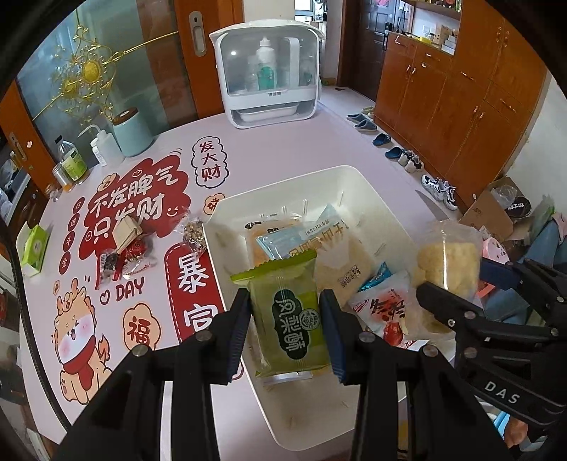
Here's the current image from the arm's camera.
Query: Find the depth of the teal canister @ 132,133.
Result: 460 mm
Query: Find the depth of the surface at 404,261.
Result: 268 mm
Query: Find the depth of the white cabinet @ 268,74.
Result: 438 mm
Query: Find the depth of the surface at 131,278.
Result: 319 mm
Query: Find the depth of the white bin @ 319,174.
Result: 314 mm
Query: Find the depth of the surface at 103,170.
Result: 505 mm
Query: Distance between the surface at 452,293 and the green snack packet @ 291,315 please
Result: 99 mm
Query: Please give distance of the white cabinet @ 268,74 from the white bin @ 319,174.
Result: 359 mm
